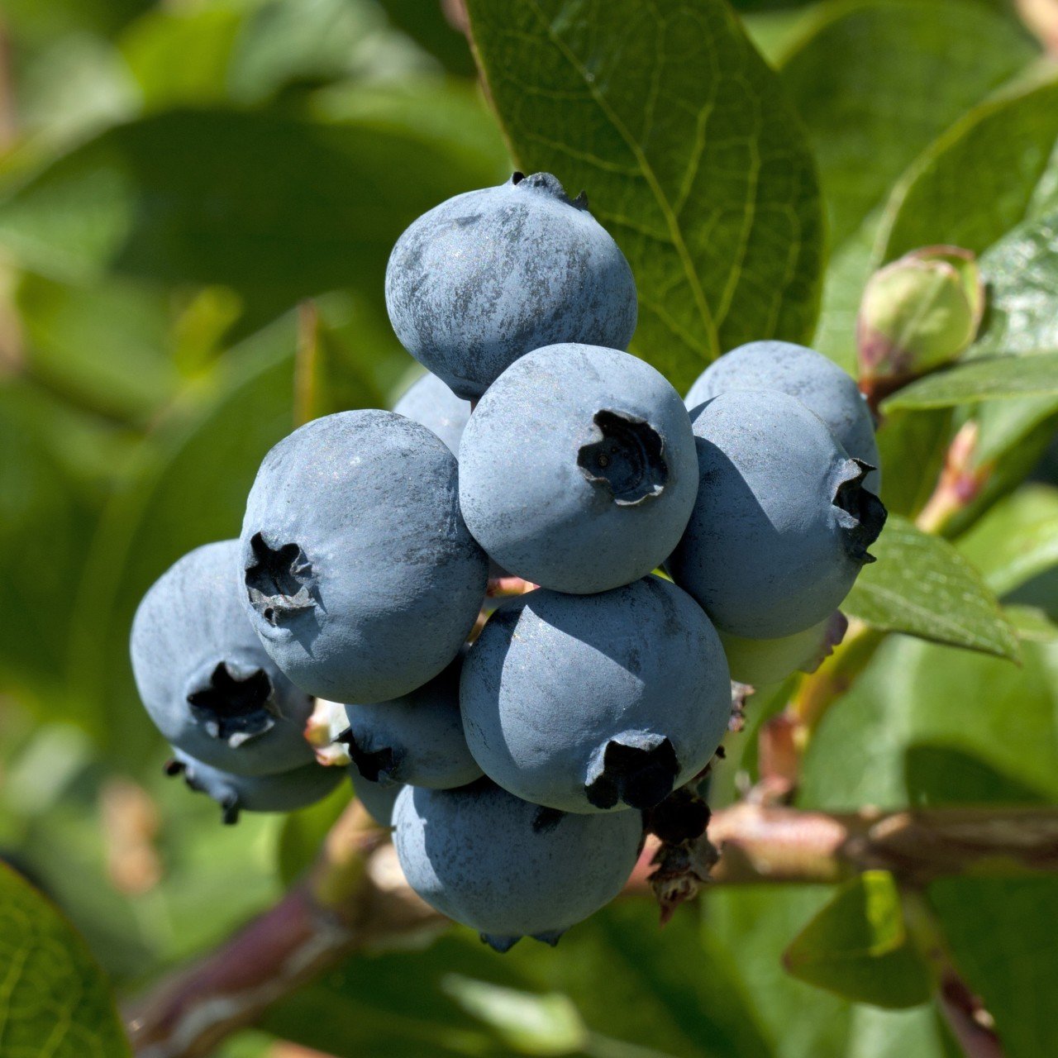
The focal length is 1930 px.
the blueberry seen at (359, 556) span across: 0.015 m
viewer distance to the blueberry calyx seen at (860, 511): 0.104 m
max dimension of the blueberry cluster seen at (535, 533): 0.039 m
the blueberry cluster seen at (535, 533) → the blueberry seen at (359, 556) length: 0.009 m
